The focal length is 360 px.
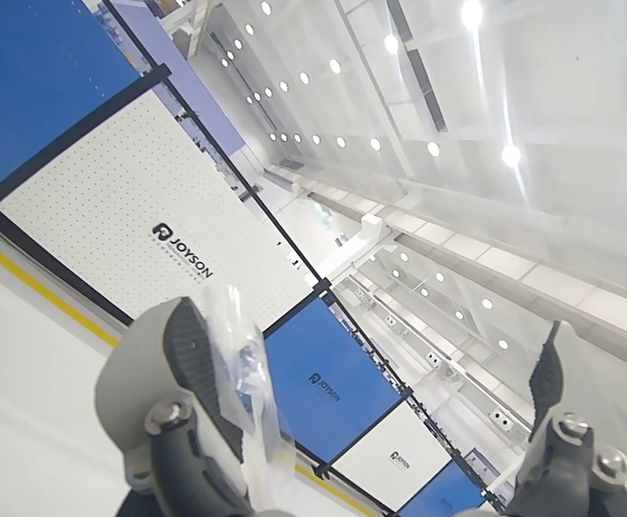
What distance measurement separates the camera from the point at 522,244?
9.563 meters

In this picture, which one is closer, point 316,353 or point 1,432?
point 1,432

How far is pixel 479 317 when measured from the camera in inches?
474.29

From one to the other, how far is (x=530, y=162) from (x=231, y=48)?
12.997 meters

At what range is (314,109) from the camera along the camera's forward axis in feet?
49.763

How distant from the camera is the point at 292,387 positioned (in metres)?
2.705

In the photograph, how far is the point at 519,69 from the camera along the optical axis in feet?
24.024

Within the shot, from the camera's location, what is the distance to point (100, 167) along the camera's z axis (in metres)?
2.021

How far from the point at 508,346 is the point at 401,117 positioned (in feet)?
27.612

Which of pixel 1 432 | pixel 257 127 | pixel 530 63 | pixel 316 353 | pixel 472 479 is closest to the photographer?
pixel 1 432

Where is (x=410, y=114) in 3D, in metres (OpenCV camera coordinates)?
(2.846, -4.253, 10.786)

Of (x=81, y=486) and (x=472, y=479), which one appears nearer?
(x=81, y=486)

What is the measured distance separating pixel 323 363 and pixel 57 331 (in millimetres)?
1629

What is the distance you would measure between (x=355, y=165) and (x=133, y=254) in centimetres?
1394.8

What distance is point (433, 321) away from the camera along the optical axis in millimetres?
13052

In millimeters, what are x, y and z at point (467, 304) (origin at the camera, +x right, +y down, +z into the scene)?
(5549, 1606, 12266)

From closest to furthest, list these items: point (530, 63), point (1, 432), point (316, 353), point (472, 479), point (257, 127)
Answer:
point (1, 432)
point (316, 353)
point (472, 479)
point (530, 63)
point (257, 127)

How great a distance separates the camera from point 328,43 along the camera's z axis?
12.030 metres

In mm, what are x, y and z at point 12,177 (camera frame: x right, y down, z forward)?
(-1420, -375, 1936)

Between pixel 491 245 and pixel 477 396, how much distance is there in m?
4.993

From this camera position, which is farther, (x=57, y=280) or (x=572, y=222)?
(x=572, y=222)

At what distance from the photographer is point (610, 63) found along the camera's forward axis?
5.704 metres

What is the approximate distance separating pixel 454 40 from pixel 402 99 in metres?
2.499
